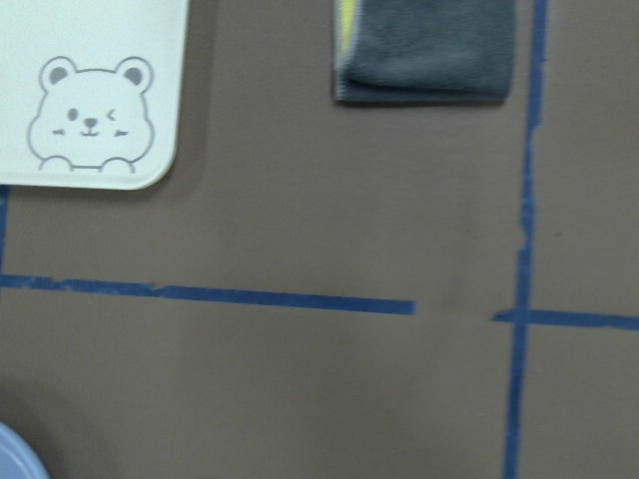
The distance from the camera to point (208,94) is 35 cm.
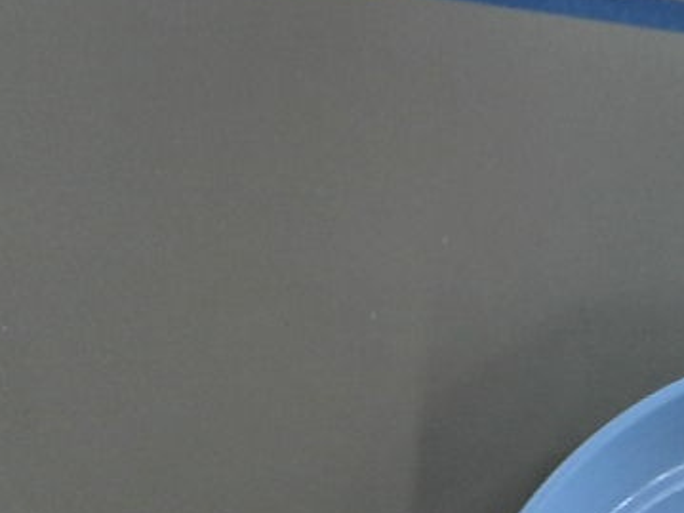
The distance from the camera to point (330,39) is 23 cm.
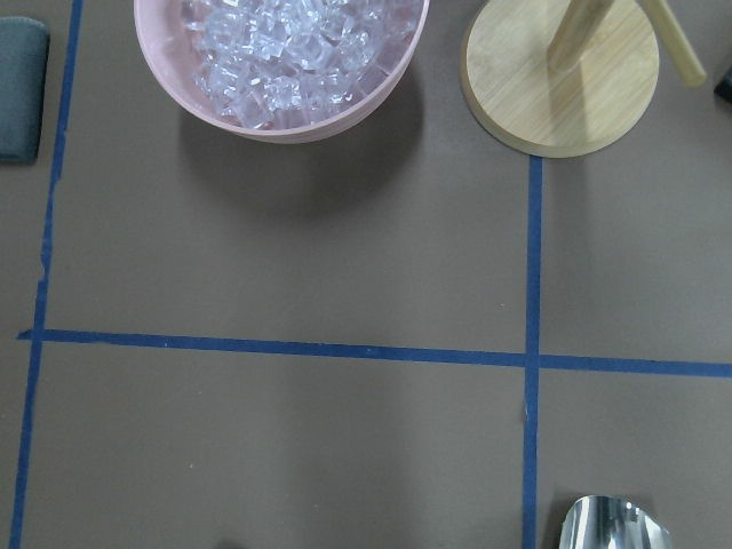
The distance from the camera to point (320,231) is 43 cm.
